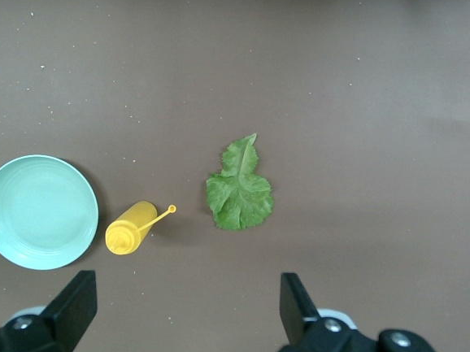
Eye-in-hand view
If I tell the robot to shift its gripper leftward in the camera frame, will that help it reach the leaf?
No
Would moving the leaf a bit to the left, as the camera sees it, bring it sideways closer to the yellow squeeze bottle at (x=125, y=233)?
Yes
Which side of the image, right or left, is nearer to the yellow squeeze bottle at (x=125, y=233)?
Left
